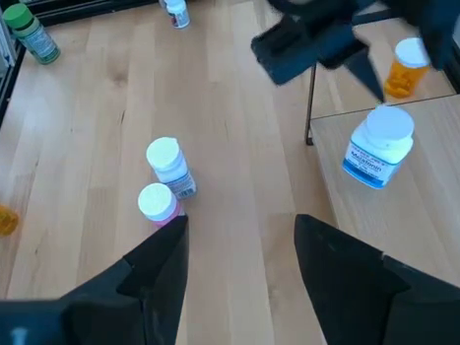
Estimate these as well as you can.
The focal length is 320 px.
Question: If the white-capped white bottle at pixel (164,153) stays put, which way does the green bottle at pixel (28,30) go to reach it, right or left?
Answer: right

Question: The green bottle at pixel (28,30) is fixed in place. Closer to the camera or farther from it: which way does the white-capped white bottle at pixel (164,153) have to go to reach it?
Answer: farther

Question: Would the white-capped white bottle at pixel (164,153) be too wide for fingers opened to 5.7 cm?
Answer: no

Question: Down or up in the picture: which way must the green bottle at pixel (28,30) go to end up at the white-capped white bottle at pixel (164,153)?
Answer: down

